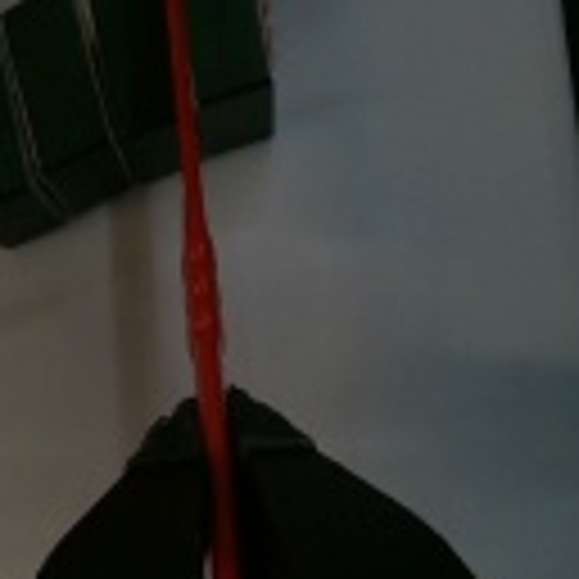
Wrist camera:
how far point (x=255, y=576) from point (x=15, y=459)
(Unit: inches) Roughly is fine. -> 5 inches
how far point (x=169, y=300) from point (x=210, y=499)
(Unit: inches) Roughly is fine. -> 4 inches
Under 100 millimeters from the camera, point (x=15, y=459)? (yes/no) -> no
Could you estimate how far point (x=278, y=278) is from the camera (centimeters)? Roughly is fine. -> 21 centimeters
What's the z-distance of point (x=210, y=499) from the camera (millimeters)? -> 108 millimeters
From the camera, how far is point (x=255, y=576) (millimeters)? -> 106 millimeters
